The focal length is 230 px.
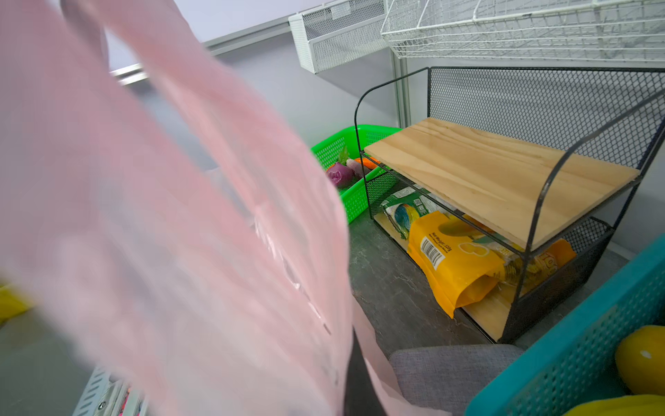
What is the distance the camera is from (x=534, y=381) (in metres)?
0.18

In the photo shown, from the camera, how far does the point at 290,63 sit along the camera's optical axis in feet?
2.03

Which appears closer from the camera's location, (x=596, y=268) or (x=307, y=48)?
(x=596, y=268)

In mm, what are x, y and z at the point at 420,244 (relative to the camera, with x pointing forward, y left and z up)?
(352, -127, -63)

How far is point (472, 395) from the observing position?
239mm

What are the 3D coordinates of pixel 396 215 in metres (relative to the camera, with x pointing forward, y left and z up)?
(0.427, -0.111, -0.026)

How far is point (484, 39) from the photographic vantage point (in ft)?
0.94

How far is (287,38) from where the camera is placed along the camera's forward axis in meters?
0.59

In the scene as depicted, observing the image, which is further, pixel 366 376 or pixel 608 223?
pixel 608 223

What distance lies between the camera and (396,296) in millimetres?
374

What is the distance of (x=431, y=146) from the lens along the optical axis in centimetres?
36.5

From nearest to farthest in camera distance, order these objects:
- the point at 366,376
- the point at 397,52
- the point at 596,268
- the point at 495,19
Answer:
the point at 366,376 → the point at 495,19 → the point at 596,268 → the point at 397,52

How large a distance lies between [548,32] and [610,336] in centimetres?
28.0

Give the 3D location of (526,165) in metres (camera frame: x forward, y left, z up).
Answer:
(0.274, -0.224, 0.038)

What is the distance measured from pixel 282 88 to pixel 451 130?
18.03 inches

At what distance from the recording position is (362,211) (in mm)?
537

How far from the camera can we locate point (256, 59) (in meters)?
0.59

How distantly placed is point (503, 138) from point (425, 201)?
15.4 centimetres

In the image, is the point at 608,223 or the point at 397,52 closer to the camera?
the point at 608,223

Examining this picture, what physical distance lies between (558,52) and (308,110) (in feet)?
1.82

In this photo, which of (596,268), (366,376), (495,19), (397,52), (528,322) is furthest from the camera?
(397,52)

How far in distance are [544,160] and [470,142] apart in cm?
9.4

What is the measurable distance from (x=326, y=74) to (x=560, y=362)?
68.9cm
